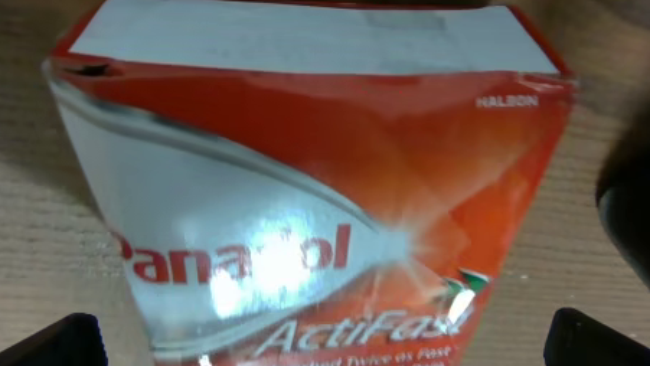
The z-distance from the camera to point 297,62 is 6.1cm.
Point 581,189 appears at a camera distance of 12.5cm.
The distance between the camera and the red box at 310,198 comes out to 6.5cm.
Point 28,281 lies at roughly 11.7cm from the camera.
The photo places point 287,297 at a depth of 7.5cm.
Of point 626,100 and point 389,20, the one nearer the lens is point 389,20.
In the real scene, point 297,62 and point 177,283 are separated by 3.7cm, point to point.
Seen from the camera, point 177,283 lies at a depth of 7.0cm.
